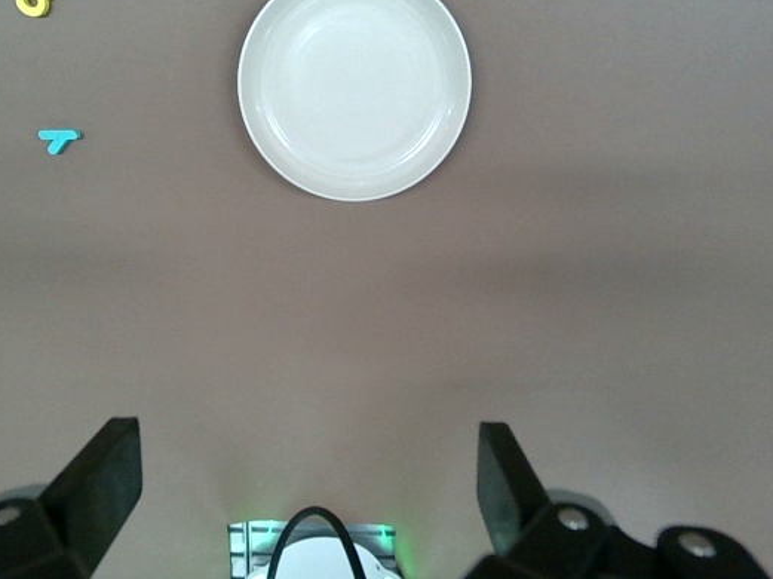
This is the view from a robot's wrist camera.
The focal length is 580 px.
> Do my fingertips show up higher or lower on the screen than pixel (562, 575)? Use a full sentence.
The fingertips are higher in the photo.
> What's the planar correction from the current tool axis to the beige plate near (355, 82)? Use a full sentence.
In the gripper's own frame, pointing the fingers straight at the beige plate near (355, 82) calls for a shift of 1.7 centimeters to the right and 14.4 centimeters up.
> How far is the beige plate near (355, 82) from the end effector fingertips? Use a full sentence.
The gap between the jaw tips and the beige plate near (355, 82) is about 38.9 centimeters.
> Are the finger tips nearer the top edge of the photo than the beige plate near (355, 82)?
No.
